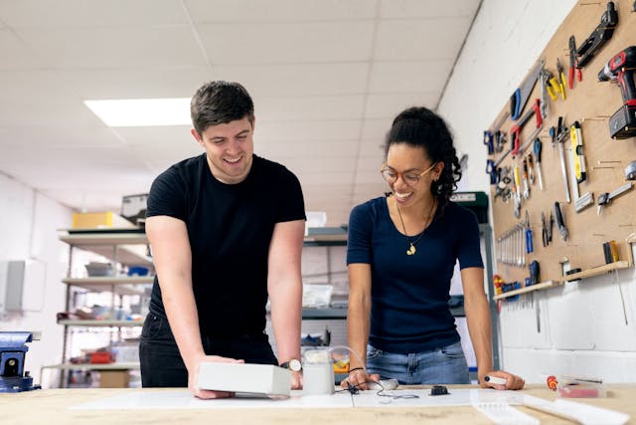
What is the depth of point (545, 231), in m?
1.798
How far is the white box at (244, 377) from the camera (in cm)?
93.7
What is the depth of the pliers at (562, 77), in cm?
162.0
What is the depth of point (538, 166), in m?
1.813
